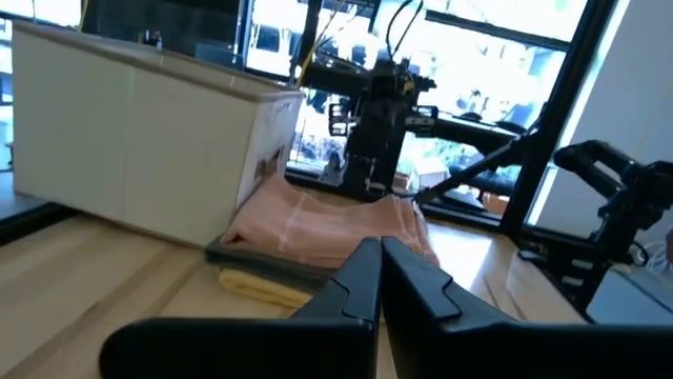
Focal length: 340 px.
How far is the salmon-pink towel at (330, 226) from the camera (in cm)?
39.5
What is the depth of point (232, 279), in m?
0.368
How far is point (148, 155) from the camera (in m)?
0.399
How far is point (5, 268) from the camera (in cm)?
32.5
